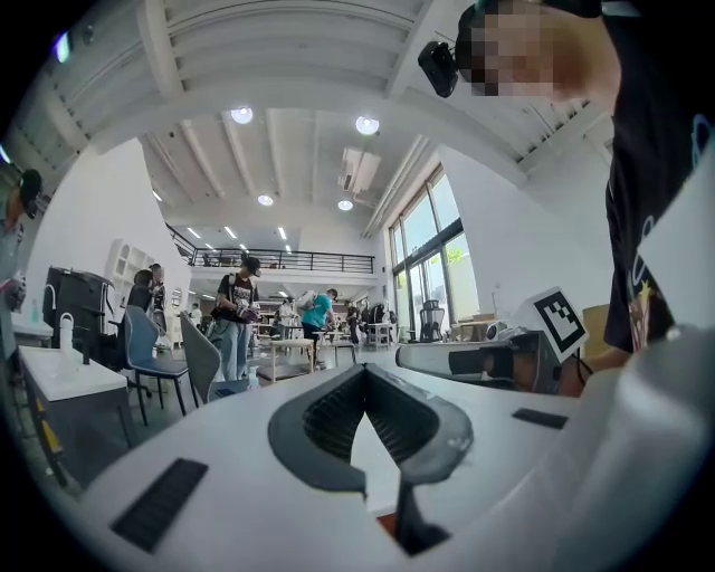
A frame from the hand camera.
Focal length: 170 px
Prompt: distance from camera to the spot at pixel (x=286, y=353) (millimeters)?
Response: roughly 3757mm

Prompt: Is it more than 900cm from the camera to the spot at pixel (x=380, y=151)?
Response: no

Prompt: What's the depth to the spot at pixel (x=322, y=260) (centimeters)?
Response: roughly 637.6cm

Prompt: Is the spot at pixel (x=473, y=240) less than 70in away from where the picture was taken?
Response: no

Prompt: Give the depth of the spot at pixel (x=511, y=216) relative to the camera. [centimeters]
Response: roughly 173.0cm

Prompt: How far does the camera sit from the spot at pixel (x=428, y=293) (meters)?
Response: roughly 4.035m

